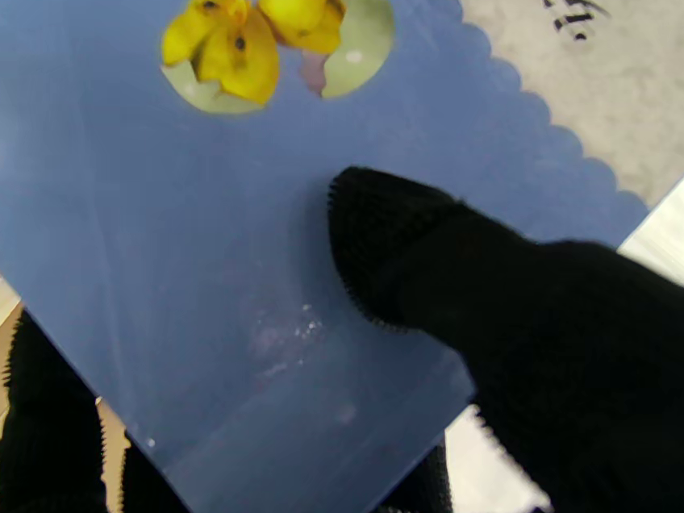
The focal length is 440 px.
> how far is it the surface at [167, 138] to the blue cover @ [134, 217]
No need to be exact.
Close to 23 mm.
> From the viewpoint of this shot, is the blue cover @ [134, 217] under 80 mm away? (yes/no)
No.
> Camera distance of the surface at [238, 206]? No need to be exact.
Roughly 114 mm from the viewpoint.
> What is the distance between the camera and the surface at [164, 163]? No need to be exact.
Its depth is about 112 mm.
